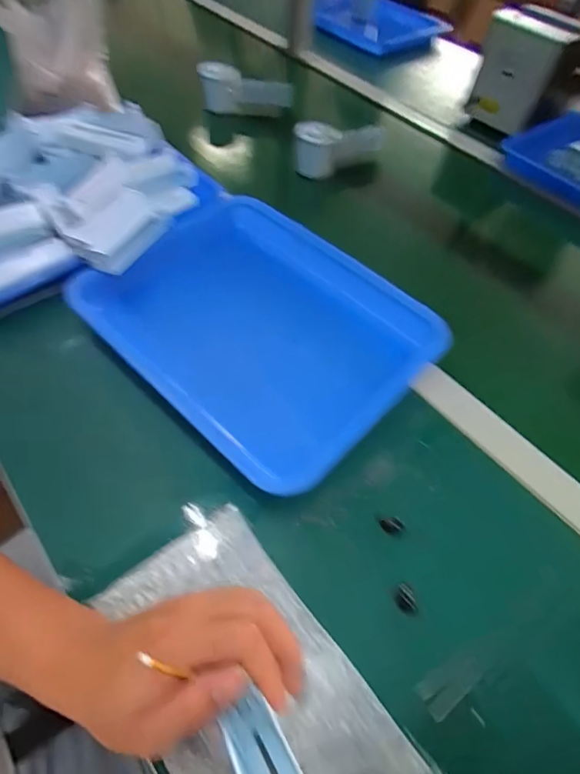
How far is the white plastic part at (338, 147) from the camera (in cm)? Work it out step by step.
Opposite edges: (294, 147), (382, 147)
Real size: about 13.6 cm
Apparent size = 382 - 294 = 88 px
Focal length: about 430 px
Distance from the camera = focal length * real size / apparent size = 430 * 13.6 / 88 = 66.5 cm
